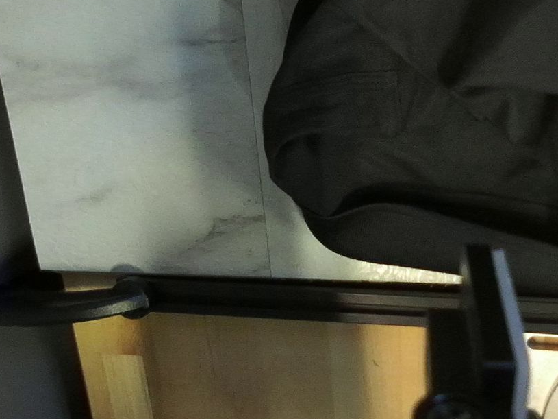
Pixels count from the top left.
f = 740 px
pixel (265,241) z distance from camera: 45.5 centimetres
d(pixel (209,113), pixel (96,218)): 10.5 centimetres
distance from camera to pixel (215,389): 51.0 centimetres
